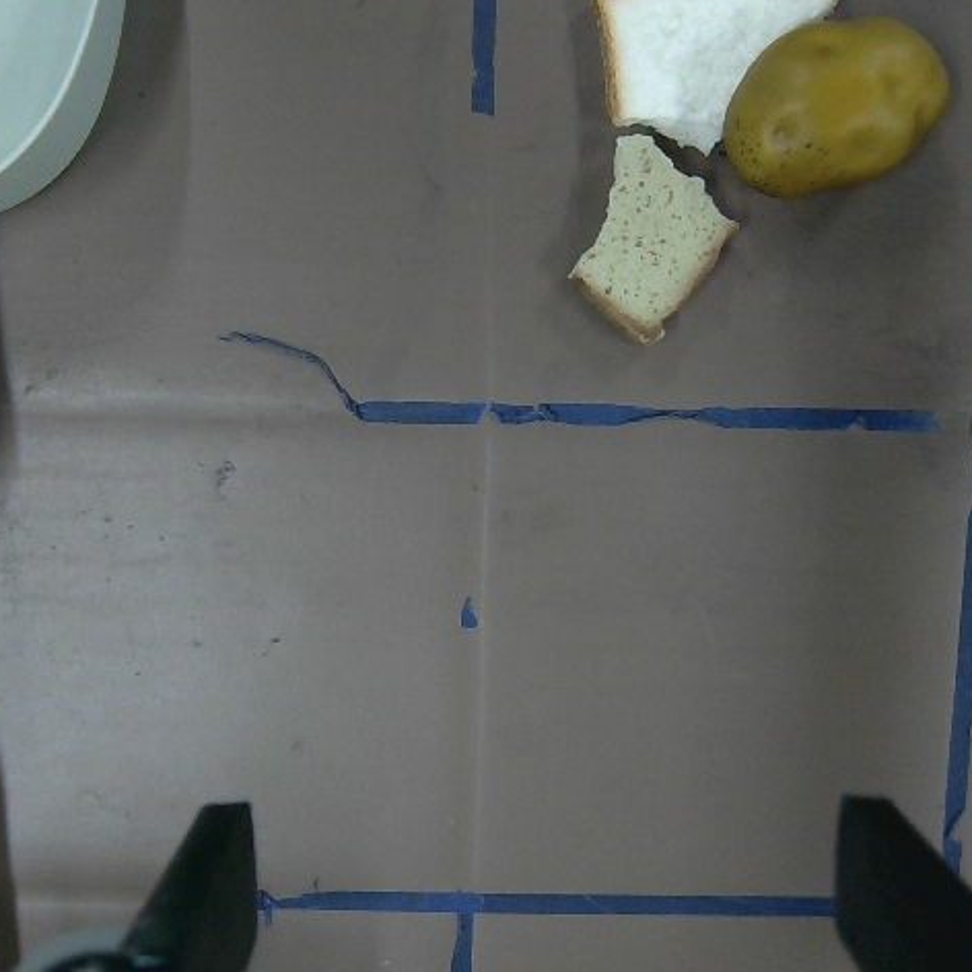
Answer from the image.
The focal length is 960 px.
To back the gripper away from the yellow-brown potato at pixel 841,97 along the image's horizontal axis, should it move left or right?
left
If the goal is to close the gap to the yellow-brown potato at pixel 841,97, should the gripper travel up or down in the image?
up
